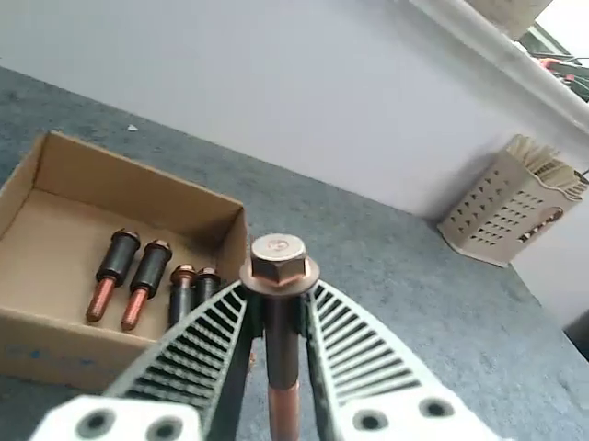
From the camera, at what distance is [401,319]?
1.429 ft

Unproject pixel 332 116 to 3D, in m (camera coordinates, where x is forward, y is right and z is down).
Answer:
(0.516, 0.049, -0.130)

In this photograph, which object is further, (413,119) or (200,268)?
(413,119)

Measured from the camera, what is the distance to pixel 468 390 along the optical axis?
40.5 centimetres

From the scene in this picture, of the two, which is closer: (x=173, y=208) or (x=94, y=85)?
(x=173, y=208)

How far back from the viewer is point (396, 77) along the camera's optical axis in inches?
19.76

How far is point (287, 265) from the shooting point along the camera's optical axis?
10.8 centimetres

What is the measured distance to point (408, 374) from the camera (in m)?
0.081

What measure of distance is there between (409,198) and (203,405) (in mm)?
609

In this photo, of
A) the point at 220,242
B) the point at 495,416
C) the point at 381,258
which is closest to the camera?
the point at 220,242

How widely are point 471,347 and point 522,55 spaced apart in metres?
0.347

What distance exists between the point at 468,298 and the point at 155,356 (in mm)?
541

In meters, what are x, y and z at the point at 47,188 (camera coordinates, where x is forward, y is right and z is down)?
(0.301, -0.178, -0.023)

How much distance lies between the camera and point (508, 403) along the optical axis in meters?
0.423

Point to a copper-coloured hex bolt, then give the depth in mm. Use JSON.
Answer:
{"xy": [278, 268], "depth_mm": 107}

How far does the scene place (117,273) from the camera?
0.270 metres

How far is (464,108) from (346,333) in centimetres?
54.3

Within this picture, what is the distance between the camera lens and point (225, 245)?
34.0 cm
